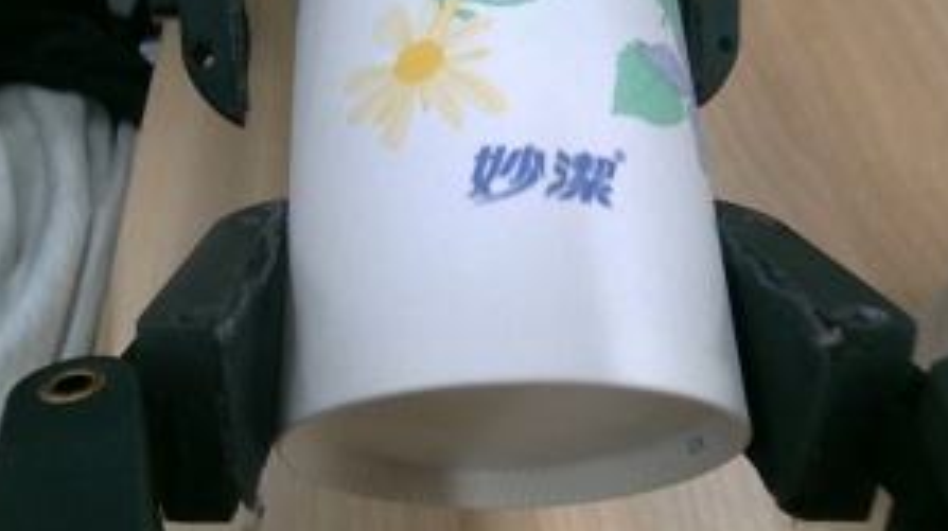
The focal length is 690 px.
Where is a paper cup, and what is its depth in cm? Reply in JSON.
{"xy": [513, 367], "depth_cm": 6.4}
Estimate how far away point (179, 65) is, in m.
0.316
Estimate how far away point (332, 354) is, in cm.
7.2
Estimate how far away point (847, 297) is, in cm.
6.9
